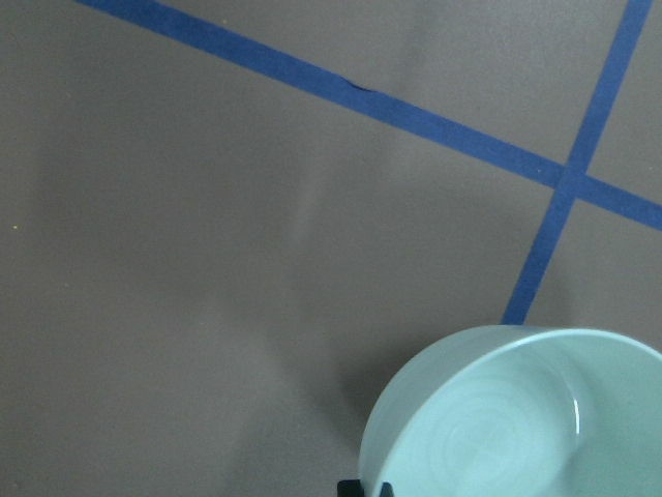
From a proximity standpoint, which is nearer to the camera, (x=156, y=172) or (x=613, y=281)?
(x=156, y=172)

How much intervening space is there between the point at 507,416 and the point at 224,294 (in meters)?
0.12

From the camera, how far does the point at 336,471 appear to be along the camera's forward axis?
0.661 ft

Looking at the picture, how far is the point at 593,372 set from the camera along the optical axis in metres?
0.18

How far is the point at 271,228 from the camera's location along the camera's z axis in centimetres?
18.2

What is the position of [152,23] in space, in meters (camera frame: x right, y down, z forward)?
(-0.062, -0.079, 0.166)

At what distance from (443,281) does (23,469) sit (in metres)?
0.18

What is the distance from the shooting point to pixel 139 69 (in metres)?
0.17

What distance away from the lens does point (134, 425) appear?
189 millimetres

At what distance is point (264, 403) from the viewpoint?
0.19 meters

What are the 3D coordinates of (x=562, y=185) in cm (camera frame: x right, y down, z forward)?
(9.2, -2.6, 19.1)

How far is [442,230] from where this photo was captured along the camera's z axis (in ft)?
0.62

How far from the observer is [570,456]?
7.89 inches

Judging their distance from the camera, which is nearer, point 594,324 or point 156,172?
point 156,172

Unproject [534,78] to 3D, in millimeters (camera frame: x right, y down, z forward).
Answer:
(77, -66, 183)

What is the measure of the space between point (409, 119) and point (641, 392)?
13.1cm

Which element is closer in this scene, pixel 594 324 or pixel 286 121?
pixel 286 121

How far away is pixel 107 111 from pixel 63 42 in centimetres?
2.6

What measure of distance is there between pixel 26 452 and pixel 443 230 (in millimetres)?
185

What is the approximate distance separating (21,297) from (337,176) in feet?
0.41

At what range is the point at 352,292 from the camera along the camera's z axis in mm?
189
